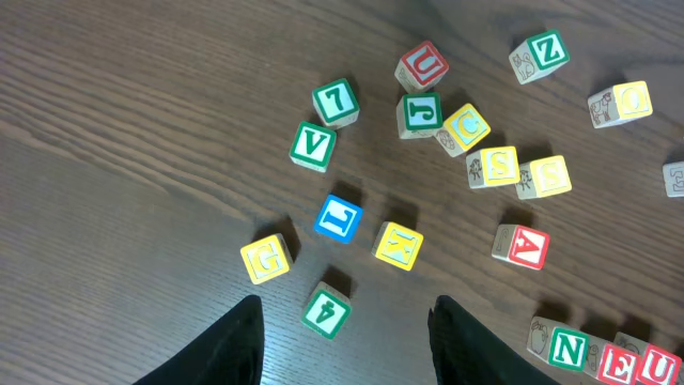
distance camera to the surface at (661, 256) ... 12.2 inches
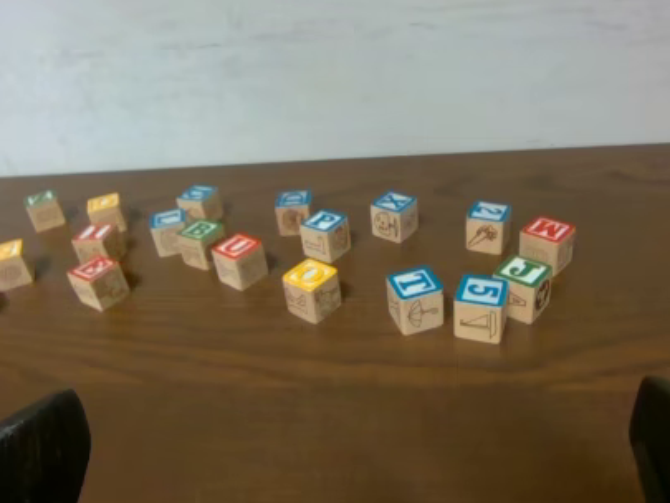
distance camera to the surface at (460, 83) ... 22.3 inches
